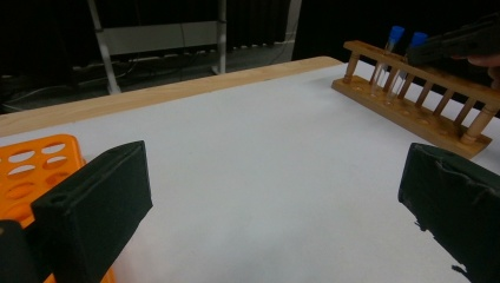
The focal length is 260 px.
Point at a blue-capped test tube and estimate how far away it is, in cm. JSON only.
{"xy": [397, 30], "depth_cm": 36.4}
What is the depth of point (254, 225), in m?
0.23
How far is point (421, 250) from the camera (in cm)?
22.8
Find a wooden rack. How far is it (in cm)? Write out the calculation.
Pixel: (445, 132)
Edges: (404, 128), (427, 67)
Size in pixels = √((427 − 404)² + (128 − 67)²) = 65 px
Real size ≈ 9.0 cm
Distance = focal length × real size ÷ size in pixels = 260 × 9.0 ÷ 65 = 36.0 cm
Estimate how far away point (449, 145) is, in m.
0.34
